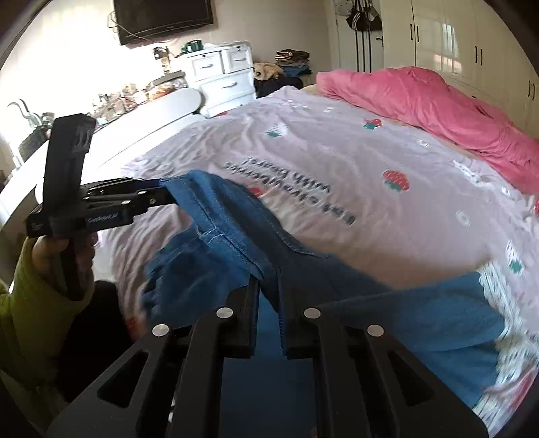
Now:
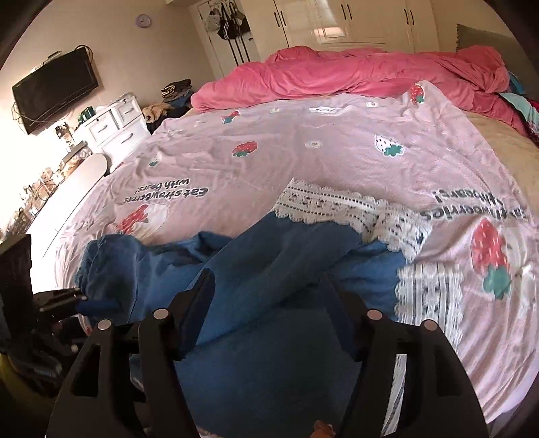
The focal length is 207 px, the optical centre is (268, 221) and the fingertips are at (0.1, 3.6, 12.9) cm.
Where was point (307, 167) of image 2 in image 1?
[457, 250]
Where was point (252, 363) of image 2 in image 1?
out of view
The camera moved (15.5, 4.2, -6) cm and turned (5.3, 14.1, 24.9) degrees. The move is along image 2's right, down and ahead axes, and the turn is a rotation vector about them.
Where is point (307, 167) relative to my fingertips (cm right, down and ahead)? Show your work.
Same point in image 1: (457, 250)
Lens distortion: too large to triangulate
Depth by eye: about 32.8 cm
Right of the camera: about 6.5 cm
Down from the camera: about -8.7 cm
Offset = (right, down, depth) - fingertips = (6.5, -8.7, 32.8) - (0.1, 3.6, 12.9) = (6.4, -12.3, 19.9) cm
Is that point where the fingertips would close? no
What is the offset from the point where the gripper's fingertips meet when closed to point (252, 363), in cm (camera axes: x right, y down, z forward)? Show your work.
Same point in image 1: out of view, so can't triangulate
Depth by eye: about 14.1 cm
Right of the camera: about -1.3 cm
Down from the camera: about 11.7 cm
Offset = (right, down, depth) - fingertips = (-1.3, 11.7, 14.1) - (0.1, 3.6, 12.9) = (-1.4, 8.1, 1.2) cm
Is that point where the fingertips would close? no
